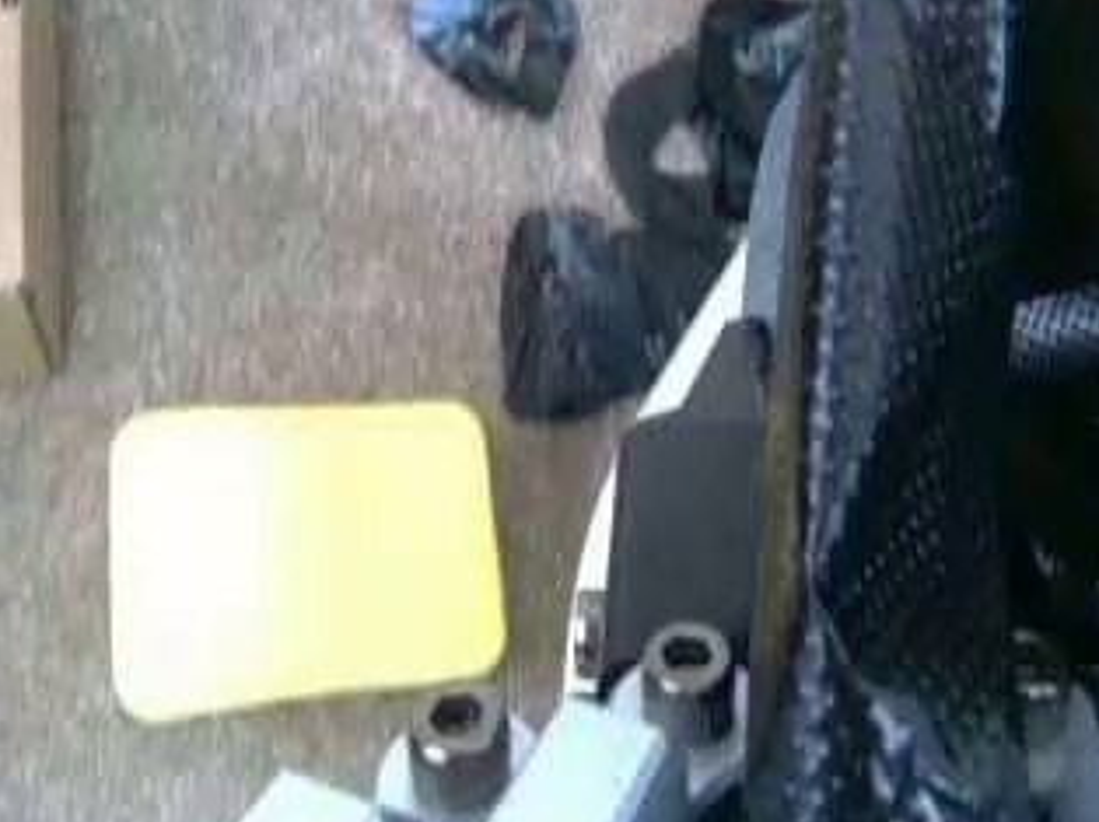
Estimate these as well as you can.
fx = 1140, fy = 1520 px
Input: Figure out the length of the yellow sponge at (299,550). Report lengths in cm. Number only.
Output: 11.1
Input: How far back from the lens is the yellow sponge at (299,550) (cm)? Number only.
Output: 34.4
